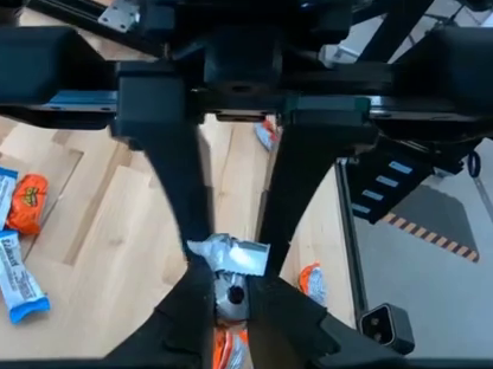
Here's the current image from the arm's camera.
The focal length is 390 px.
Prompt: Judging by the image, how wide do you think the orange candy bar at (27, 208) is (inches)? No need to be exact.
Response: Roughly 1 inch.

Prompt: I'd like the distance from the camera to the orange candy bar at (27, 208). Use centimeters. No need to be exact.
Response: Roughly 38 centimeters.

